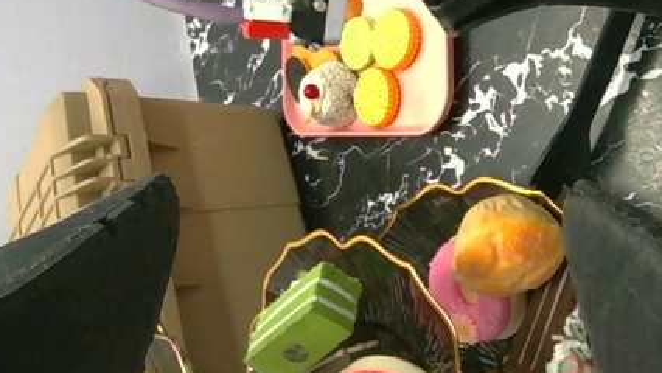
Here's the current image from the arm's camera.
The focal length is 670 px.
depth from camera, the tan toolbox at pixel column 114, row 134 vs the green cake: farther
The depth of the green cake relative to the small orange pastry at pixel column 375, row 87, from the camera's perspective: closer.
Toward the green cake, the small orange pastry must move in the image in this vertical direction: down.
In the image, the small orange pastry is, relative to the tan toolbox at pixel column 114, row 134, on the right.
